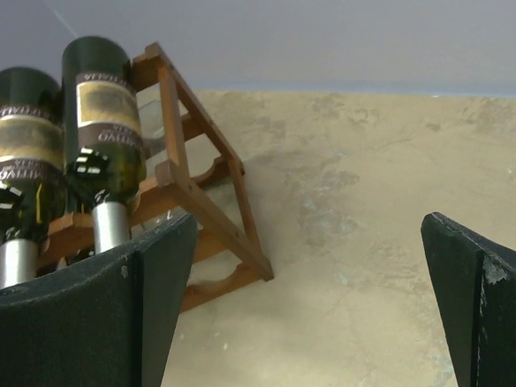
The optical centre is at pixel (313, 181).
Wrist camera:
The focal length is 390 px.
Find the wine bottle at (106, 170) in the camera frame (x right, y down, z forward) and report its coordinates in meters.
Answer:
(-0.191, -0.010, 0.352)
